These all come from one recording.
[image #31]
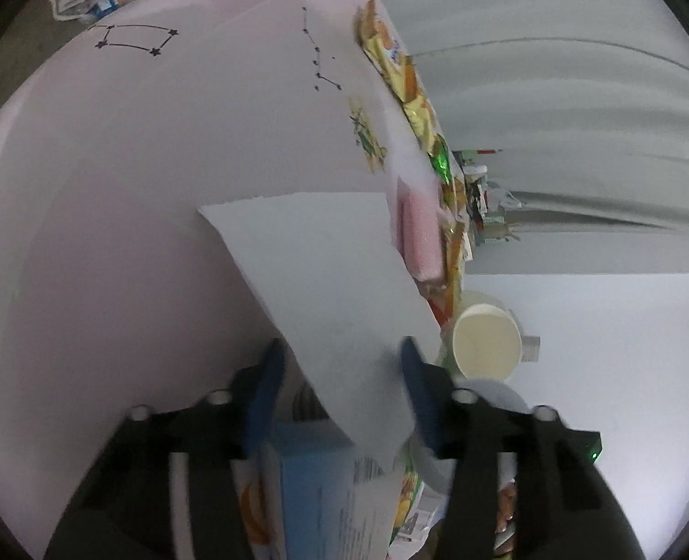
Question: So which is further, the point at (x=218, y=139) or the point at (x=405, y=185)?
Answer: the point at (x=405, y=185)

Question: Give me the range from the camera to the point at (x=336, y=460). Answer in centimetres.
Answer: 9.0 cm

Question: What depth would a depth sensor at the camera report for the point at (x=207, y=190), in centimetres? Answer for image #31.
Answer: 9.0 cm

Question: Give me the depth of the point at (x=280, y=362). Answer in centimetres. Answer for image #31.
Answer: 9.9 cm

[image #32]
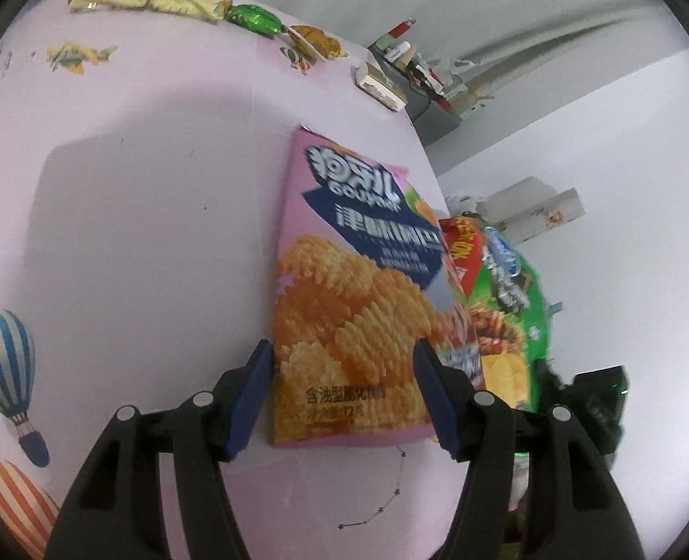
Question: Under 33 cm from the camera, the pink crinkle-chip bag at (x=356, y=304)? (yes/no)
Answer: yes

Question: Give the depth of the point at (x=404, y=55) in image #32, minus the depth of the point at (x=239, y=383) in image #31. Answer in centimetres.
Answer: 70.7 cm

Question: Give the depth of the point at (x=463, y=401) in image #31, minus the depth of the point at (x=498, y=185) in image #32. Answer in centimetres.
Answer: -141.6 cm

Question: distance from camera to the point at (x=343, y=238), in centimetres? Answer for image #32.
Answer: 15.6 cm

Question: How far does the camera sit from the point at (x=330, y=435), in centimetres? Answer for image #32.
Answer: 11.3 cm

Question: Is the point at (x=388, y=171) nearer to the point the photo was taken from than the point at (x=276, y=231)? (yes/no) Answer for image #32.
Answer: no

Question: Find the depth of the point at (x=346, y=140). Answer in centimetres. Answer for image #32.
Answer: 22.6 cm

